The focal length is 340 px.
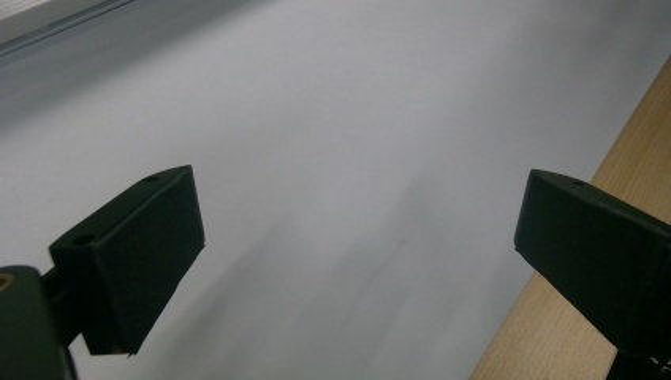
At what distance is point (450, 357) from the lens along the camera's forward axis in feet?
0.377

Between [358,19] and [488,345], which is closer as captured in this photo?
[488,345]

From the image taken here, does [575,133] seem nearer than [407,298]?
No

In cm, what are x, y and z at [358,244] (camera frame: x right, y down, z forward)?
(0.9, 2.1, 13.2)

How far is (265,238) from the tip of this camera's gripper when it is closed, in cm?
4.4

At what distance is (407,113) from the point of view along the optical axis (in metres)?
0.168

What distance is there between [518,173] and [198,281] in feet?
0.467

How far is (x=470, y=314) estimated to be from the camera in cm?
12.3

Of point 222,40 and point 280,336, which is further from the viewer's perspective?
point 222,40

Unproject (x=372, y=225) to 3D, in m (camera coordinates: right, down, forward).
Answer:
(0.015, 0.014, 0.136)

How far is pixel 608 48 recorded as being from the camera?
0.212 m

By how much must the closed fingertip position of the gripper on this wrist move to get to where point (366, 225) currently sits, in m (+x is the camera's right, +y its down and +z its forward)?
(0.002, 0.012, 0.025)

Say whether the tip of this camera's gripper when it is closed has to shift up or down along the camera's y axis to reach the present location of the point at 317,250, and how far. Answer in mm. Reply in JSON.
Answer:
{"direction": "down", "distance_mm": 21}

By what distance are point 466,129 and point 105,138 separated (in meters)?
0.163

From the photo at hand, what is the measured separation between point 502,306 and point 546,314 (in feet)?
0.057

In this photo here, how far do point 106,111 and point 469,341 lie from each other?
0.571ft

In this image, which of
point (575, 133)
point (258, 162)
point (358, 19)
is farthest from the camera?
point (358, 19)

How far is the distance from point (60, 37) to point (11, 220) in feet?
0.331

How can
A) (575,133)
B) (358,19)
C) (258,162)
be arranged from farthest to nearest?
(358,19), (575,133), (258,162)

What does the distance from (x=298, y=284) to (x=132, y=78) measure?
0.126 meters

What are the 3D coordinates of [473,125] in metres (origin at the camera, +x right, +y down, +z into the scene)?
(0.068, -0.032, 0.169)

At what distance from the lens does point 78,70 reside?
0.161 metres

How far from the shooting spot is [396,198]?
0.144 m

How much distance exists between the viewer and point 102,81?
0.159m

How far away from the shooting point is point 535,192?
82mm

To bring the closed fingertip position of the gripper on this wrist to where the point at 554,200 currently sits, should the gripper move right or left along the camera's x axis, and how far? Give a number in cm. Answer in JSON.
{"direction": "right", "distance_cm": 3.9}

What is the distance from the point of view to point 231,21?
189 mm
